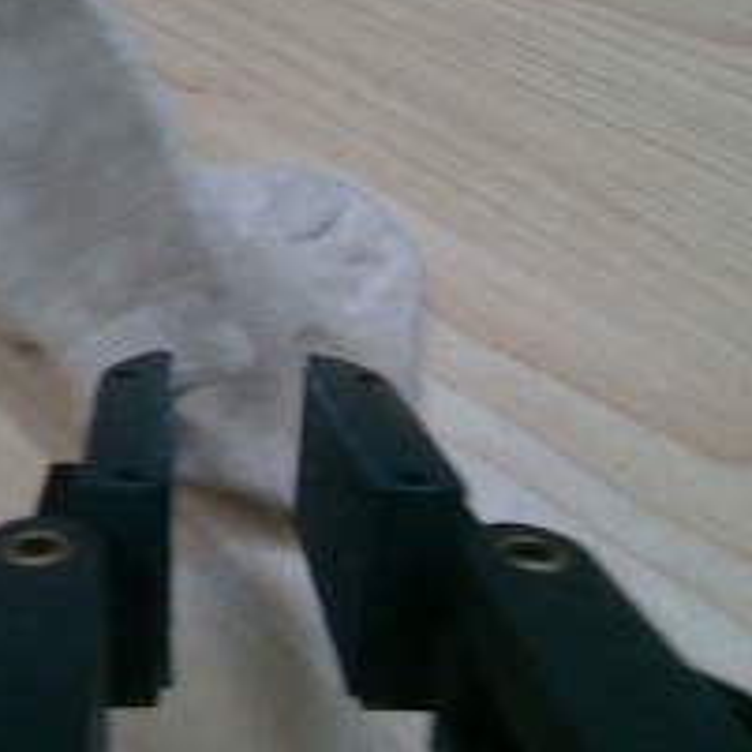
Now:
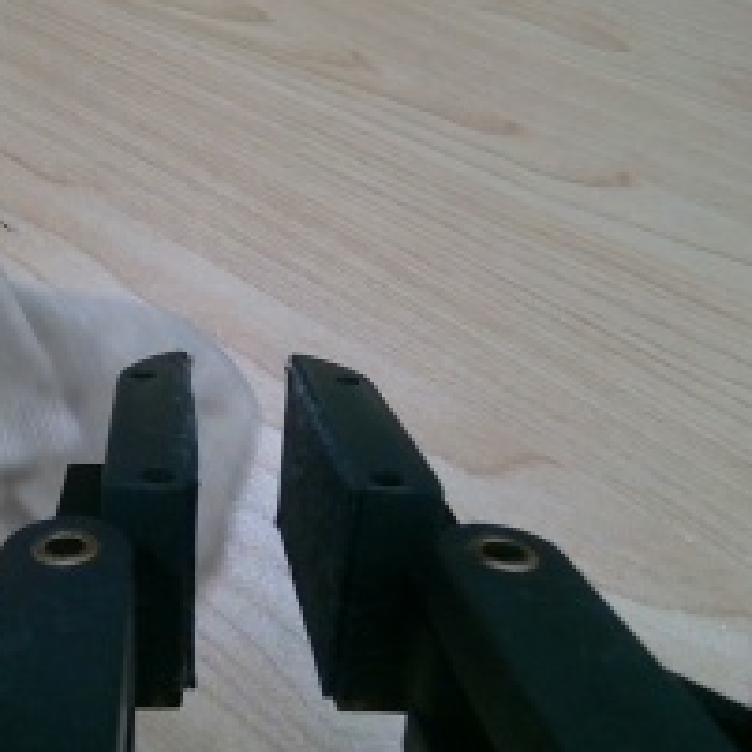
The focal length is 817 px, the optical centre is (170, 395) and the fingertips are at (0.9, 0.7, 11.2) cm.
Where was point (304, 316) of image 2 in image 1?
[490, 253]
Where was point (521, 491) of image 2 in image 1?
out of view
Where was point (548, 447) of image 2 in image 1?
out of view
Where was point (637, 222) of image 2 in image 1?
out of view
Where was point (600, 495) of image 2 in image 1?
out of view
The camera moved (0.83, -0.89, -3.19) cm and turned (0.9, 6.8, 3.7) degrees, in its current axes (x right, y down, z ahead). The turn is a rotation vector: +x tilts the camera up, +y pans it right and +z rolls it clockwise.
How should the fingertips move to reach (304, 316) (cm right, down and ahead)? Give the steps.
Same point in image 1: (490, 253)
Lens distortion: small
Without the rotation = (490, 253) rotated by (-0.9, -6.8, -3.7) degrees = (373, 255)
Shift in x = 373 - 304 = 69 px
Pixels from centre = 373 - 170 = 203 px
Depth = (focal length * move right - pixels from centre * move ahead) / shift = (817 * 0.83 - 203 * (-3.19)) / 69 = (678.11 - (-647.57)) / 69 = 1325.68 / 69 = 19.2 cm
Right of the camera = (x - centre x) * depth / focal length = (304 - 170) * 19.2 / 817 = 3.1 cm
Down from the camera = (y - centre y) * depth / focal length = (316 - 395) * 19.2 / 817 = -1.9 cm
Offset = (right, down, depth) - fingertips = (3.1, -1.9, 19.2) - (0.9, 0.7, 11.2) = (2.2, -2.6, 8.0) cm
Would closing now pinch that exact spot? no
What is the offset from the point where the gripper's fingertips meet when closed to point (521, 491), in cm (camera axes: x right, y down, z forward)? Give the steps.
Same point in image 1: out of view, so can't triangulate
Depth: about 16.9 cm
Right of the camera = (x - centre x) * depth / focal length = (521 - 170) * 16.9 / 817 = 7.3 cm
Down from the camera = (y - centre y) * depth / focal length = (491 - 395) * 16.9 / 817 = 2.0 cm
Offset = (right, down, depth) - fingertips = (7.3, 2.0, 16.9) - (0.9, 0.7, 11.2) = (6.4, 1.3, 5.7) cm
Would closing now pinch that exact spot? no
